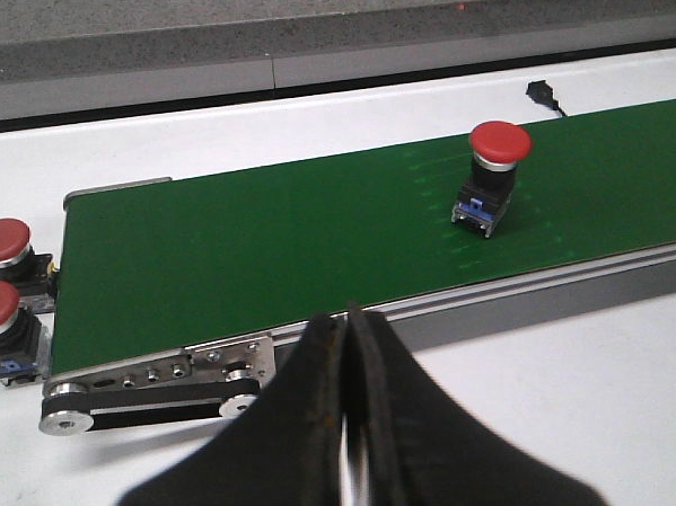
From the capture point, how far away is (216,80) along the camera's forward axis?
1.927 ft

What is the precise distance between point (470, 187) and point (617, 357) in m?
0.176

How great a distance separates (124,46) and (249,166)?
0.164 m

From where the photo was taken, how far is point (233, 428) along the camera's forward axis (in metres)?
0.070

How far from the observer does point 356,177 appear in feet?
1.435

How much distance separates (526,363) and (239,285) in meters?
0.217

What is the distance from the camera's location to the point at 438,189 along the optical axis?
0.428 m

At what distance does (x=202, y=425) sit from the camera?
382 millimetres

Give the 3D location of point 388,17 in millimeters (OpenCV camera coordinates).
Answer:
(53, -244, 567)

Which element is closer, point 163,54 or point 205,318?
point 205,318

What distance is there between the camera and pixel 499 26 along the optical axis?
0.609m

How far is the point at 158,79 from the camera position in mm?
571

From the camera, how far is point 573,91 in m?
0.629

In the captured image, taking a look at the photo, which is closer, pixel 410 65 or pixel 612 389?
pixel 612 389

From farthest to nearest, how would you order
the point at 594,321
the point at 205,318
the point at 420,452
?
the point at 594,321
the point at 205,318
the point at 420,452

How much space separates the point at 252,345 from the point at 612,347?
10.59 inches

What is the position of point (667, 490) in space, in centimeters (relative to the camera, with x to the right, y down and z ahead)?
(20.7, 15.0, 35.9)

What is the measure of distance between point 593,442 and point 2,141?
1.939ft

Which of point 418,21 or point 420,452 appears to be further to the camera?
point 418,21

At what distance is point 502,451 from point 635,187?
43.7 centimetres

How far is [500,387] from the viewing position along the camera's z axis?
40.4 cm

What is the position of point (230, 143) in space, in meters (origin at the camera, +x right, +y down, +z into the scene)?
(-0.110, -0.112, 0.567)

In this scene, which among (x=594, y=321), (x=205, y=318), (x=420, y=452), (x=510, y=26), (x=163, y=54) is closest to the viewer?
(x=420, y=452)
